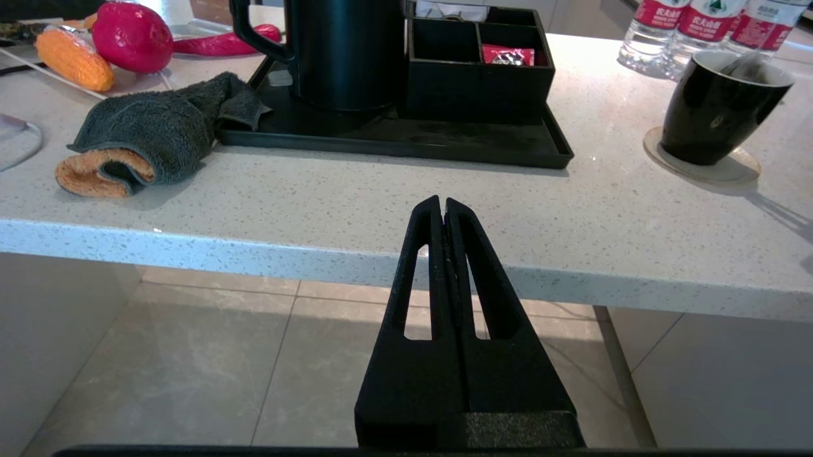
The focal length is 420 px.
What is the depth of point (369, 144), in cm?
40.9
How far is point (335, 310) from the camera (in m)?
1.323
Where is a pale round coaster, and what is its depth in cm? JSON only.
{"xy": [738, 170], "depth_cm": 44.8}
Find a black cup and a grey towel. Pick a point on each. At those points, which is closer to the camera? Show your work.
Black cup: at (721, 105), depth ~ 39.9 cm
Grey towel: at (156, 124), depth ~ 32.1 cm
Depths: 32.1 < 39.9
Closer: grey towel
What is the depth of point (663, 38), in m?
0.622
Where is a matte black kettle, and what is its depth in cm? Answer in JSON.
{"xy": [340, 51], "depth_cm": 42.5}
